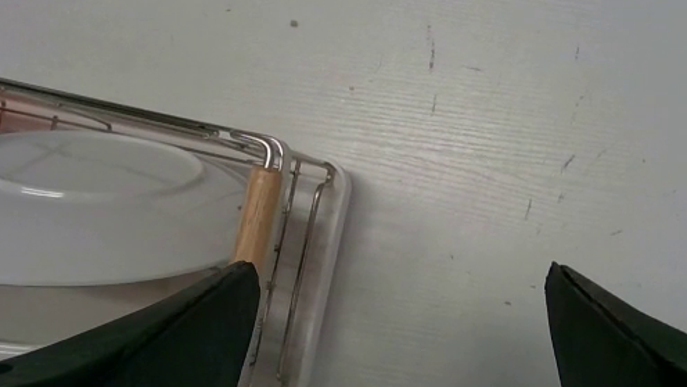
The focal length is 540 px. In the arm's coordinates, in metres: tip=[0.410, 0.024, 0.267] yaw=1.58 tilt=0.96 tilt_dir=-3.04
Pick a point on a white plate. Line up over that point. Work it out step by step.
White plate: pixel (83, 207)
Going straight down, the gripper lands at: (460, 260)
Gap right in the picture ≈ -0.158 m
Gap up in the picture ≈ 0.024 m
Picture right, in the arm's axes = (cos(yaw), sin(yaw)) = (cos(1.58), sin(1.58)) = (-0.009, 1.000)
Picture up, in the arm's axes = (-sin(yaw), cos(yaw)) = (-1.000, -0.009)
Move = gap right · picture right + gap up · picture up = -0.158 · (-0.009, 1.000) + 0.024 · (-1.000, -0.009) = (-0.023, -0.158) m
Target = tip + move = (0.410, 0.024) + (-0.023, -0.158) = (0.387, -0.134) m
Distance to move = √((-0.023)² + (-0.158)²) = 0.160 m
Lined up already (within 0.02 m)? 0.160 ≥ 0.02, so no
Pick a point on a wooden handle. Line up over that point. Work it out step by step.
Wooden handle: pixel (265, 182)
Going straight down, the gripper lands at: (460, 260)
Gap right in the picture ≈ -0.071 m
Gap up in the picture ≈ 0.035 m
Picture right, in the arm's axes = (cos(yaw), sin(yaw)) = (cos(1.58), sin(1.58)) = (-0.009, 1.000)
Picture up, in the arm's axes = (-sin(yaw), cos(yaw)) = (-1.000, -0.009)
Move = gap right · picture right + gap up · picture up = -0.071 · (-0.009, 1.000) + 0.035 · (-1.000, -0.009) = (-0.034, -0.071) m
Target = tip + move = (0.410, 0.024) + (-0.034, -0.071) = (0.376, -0.047) m
Distance to move = √((-0.034)² + (-0.071)²) = 0.079 m
Lined up already (within 0.02 m)? 0.079 ≥ 0.02, so no
